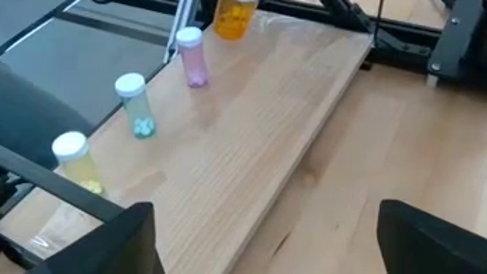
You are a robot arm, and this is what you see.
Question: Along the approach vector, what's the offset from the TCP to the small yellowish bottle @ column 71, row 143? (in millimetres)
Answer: 241 millimetres or so.

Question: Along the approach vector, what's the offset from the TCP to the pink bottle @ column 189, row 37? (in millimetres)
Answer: 369 millimetres or so.

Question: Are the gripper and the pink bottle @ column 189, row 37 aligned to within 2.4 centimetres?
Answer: No.

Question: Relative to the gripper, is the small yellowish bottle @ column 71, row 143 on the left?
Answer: Yes.

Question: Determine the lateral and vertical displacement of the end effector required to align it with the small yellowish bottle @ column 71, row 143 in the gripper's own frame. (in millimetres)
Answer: Move 143 millimetres left and 68 millimetres down.

